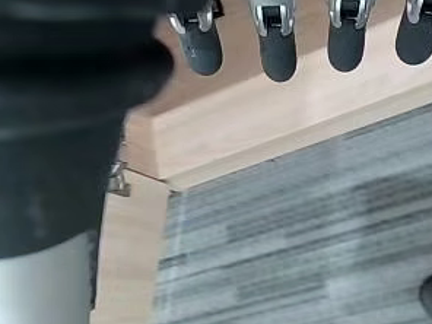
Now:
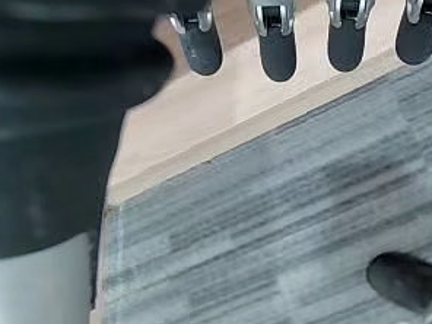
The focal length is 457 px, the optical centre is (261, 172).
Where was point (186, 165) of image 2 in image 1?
[249, 161]
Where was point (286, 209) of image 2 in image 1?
[344, 215]
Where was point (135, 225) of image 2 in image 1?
[195, 212]
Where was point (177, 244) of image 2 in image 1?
[234, 235]
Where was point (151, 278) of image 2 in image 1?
[204, 265]
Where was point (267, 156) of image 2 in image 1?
[332, 161]
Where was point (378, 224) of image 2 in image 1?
out of view
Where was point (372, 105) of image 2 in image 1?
out of view
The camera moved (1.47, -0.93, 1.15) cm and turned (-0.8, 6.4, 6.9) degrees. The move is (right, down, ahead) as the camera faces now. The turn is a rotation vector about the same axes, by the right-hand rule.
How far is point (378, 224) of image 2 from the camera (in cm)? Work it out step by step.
Same point in image 1: out of view, so can't triangulate
Depth by eye ~ 61.3 cm
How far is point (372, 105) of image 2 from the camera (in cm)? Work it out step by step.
Same point in image 1: out of view, so can't triangulate
Depth by eye ~ 64.1 cm
